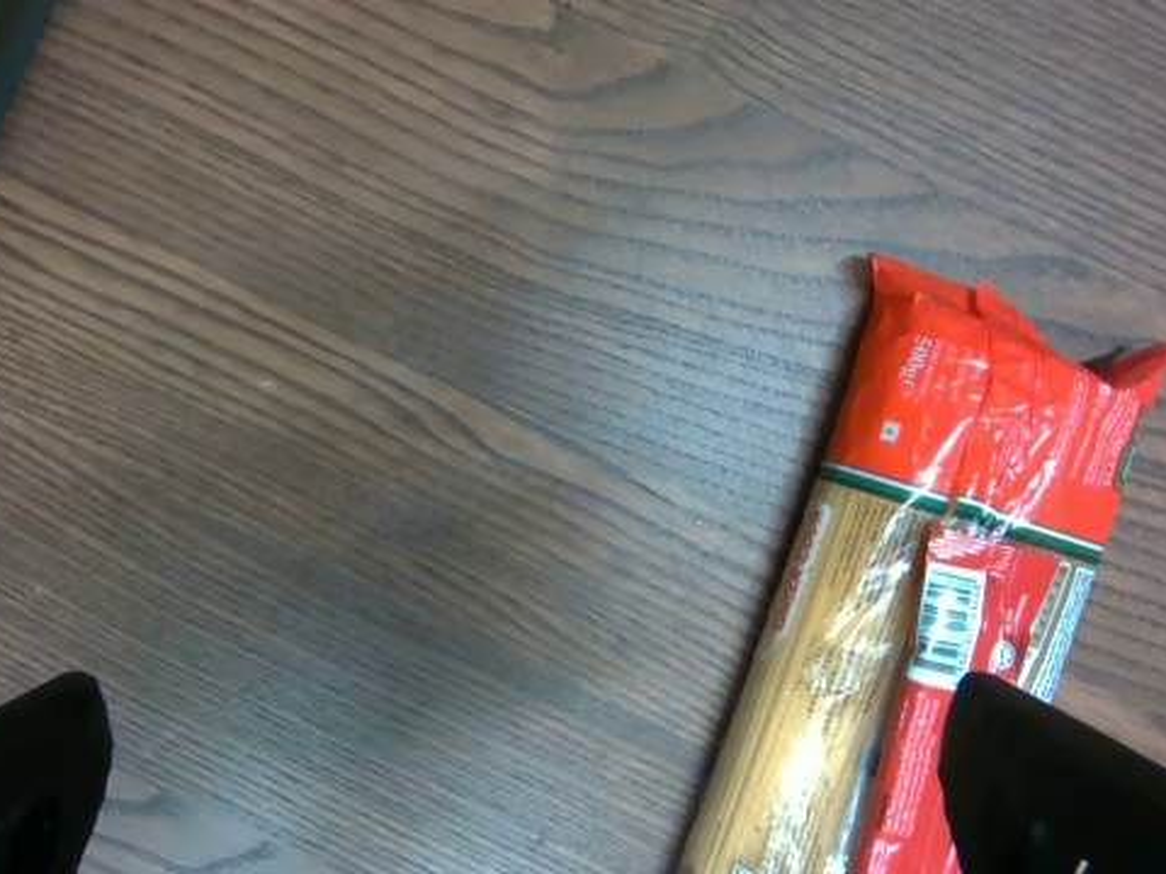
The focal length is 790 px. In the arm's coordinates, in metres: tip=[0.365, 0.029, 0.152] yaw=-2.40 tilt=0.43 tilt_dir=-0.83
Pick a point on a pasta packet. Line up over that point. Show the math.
Pasta packet: at (987, 428)
Spot straight below the gripper: (511, 533)
Offset right in the image ≈ 0.131 m
Offset up in the image ≈ 0.035 m
Image right, in the arm's axes = (cos(yaw), sin(yaw)) = (cos(-2.40), sin(-2.40)) = (-0.737, -0.675)
Image up, in the arm's axes = (-sin(yaw), cos(yaw)) = (0.675, -0.737)
Move = offset right × image right + offset up × image up = 0.131 × (-0.737, -0.675) + 0.035 × (0.675, -0.737) = (-0.073, -0.114) m
Target = tip + move = (0.365, 0.029) + (-0.073, -0.114) = (0.292, -0.085) m
Distance to move = √((-0.073)² + (-0.114)²) = 0.135 m
Lined up before the move (within 0.02 m)? 0.135 ≥ 0.02, so no
